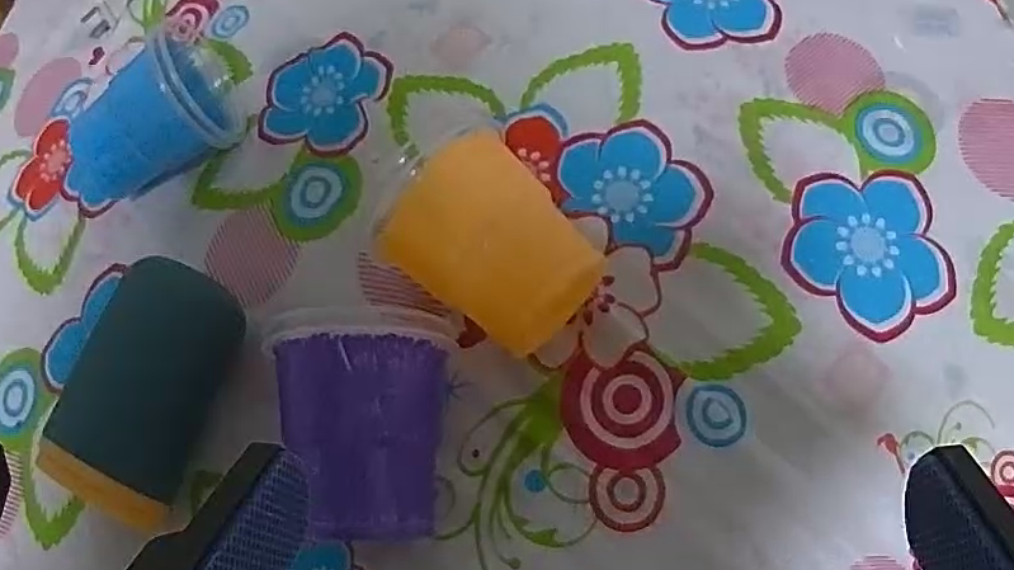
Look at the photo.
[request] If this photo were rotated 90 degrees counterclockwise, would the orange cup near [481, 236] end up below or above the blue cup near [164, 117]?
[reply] above
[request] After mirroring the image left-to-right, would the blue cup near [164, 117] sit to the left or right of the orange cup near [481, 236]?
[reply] right
